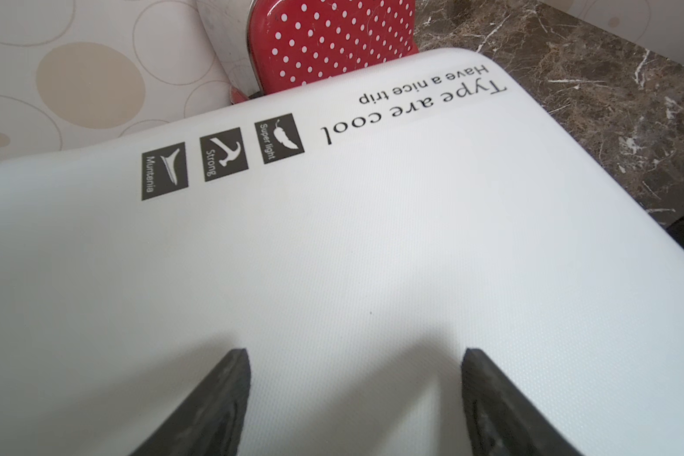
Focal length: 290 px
<question>The red polka-dot toaster located at (304, 5) sits on which side of the fingers, left or right? Reply in plain English.</question>
<answer>My answer: left.</answer>
<question>Measure how far the red polka-dot toaster located at (304, 5) sits above or below the gripper's centerline in the wrist view. Give it in centimetres. Reply in plain English.</question>
<answer>That's 11.7 cm up, gripper frame.</answer>
<question>find the forward offset of the red polka-dot toaster located at (304, 5) from the fingertips along the tool axis
Give it in centimetres. Reply in plain English.</question>
<answer>It's 29.0 cm.</answer>
